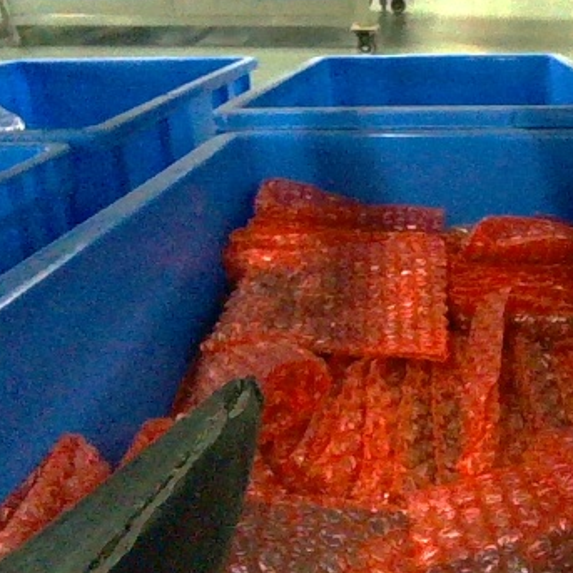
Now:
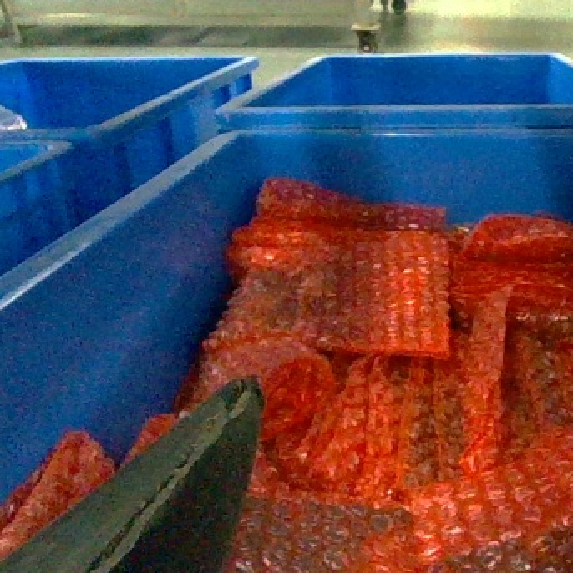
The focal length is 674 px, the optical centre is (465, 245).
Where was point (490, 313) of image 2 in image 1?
[488, 314]
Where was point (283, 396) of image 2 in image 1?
[280, 399]
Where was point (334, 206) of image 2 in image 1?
[332, 207]
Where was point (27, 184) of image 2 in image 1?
[24, 186]
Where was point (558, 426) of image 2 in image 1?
[556, 429]
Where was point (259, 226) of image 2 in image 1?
[256, 227]
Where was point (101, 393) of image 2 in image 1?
[97, 396]
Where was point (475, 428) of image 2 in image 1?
[472, 430]
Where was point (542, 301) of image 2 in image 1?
[540, 303]
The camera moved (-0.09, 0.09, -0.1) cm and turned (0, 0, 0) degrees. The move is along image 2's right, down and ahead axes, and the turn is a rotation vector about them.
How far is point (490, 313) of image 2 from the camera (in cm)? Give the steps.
Same point in image 1: (488, 314)
Lens distortion: small
Without the rotation = (488, 314) rotated by (0, 0, 0) degrees = (488, 314)
Parallax in x = 488 - 490 = -2 px, too small to triangulate
Estimated depth: about 38.5 cm
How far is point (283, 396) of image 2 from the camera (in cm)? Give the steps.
Same point in image 1: (280, 399)
Lens distortion: small
Without the rotation = (280, 399) rotated by (0, 0, 0) degrees = (280, 399)
Parallax in x = 280 - 283 = -3 px, too small to triangulate
Estimated depth: about 31.3 cm
